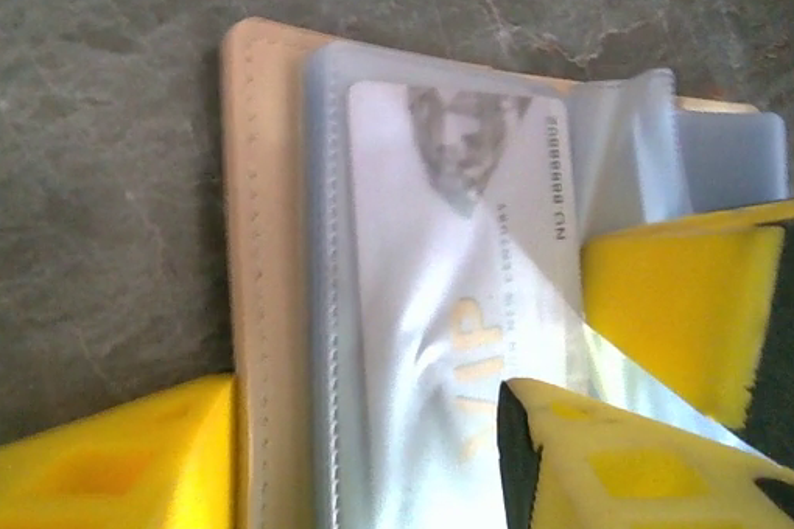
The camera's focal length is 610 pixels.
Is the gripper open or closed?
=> It is open
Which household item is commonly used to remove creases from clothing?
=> An iron
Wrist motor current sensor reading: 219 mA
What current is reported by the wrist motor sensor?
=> 219 mA
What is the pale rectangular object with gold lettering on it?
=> A VIP card
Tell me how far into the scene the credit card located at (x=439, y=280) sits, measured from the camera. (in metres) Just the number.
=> 0.104
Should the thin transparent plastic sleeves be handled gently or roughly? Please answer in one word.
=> Gently
